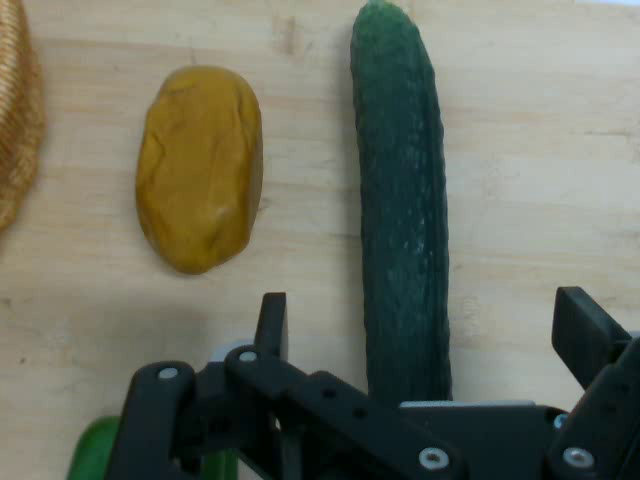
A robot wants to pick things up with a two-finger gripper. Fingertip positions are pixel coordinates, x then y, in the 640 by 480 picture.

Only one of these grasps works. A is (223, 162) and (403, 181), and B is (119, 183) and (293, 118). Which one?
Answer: B

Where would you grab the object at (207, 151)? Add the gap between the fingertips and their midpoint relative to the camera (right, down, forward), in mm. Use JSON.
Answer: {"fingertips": [[132, 176], [283, 186]], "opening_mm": 69, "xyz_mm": [-51, -26, 276]}

